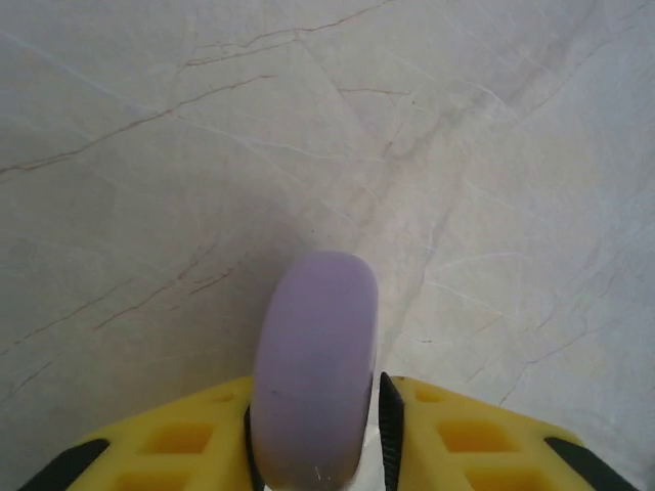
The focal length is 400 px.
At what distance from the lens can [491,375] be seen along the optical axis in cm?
16.7

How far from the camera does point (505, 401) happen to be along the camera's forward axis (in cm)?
17.5

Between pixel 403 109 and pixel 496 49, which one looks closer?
pixel 403 109

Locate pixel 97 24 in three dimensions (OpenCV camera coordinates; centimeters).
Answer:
(-4.1, -4.1, 7.3)

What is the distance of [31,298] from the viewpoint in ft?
0.235

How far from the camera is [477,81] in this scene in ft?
0.456

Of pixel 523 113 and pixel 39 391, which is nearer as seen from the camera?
pixel 39 391

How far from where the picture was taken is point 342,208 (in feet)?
0.363

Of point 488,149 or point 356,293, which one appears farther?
point 488,149

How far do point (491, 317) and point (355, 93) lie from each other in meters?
0.106

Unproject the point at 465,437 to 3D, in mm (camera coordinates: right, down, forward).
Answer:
(24, 31, 65)

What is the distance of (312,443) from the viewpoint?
0.063 metres

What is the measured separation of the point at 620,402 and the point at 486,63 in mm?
255

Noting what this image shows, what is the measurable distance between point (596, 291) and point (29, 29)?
0.261 meters

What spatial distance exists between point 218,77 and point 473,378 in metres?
0.141

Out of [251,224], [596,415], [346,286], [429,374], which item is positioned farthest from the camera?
[596,415]

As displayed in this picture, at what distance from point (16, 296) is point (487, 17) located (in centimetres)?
15.8

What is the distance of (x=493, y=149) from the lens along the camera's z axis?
149 mm

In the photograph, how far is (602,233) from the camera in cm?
21.7

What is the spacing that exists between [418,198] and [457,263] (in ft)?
0.105

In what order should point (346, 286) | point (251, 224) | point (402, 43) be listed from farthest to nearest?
point (402, 43), point (251, 224), point (346, 286)

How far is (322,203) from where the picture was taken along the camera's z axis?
106 mm

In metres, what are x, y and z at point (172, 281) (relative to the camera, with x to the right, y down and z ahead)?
(-0.032, 0.008, 0.086)
